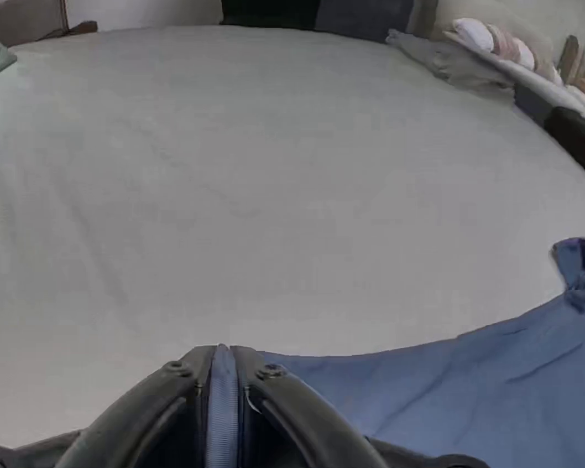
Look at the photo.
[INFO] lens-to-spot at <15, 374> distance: 5.2 inches.
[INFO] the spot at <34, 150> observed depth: 10.8 inches.
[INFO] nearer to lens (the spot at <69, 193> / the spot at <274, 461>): The spot at <274, 461>.
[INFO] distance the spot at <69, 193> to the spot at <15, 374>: 6.9 inches.
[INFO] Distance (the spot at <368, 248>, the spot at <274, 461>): 8.3 inches.
